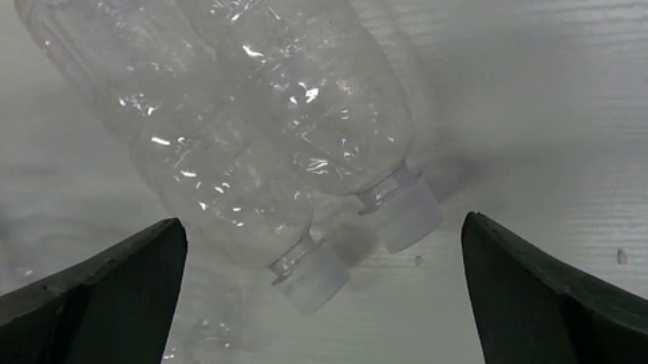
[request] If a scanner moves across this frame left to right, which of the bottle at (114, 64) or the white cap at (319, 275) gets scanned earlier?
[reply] The bottle.
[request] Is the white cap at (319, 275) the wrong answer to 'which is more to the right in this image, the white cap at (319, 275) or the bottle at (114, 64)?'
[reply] No.
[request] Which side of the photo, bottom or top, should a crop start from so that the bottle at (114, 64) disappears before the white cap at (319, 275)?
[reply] Top.
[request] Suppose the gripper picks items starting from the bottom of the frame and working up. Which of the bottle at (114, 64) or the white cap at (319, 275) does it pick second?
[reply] The bottle.
